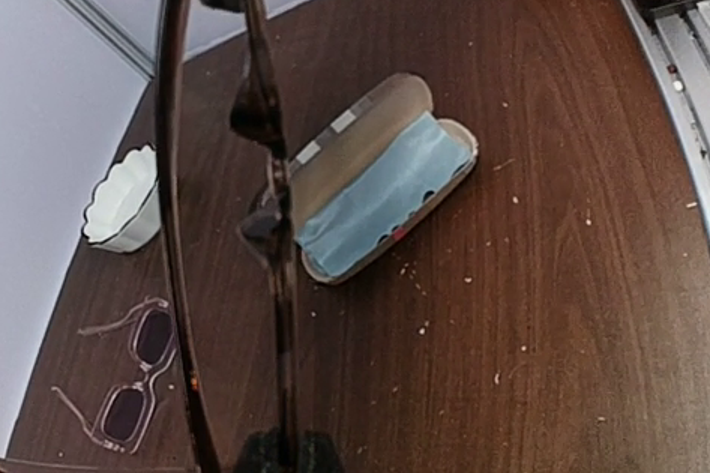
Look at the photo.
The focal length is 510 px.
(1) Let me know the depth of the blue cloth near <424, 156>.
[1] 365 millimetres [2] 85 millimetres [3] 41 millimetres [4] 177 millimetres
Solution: [1]
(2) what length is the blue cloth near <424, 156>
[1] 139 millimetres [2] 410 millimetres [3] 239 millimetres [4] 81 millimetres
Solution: [1]
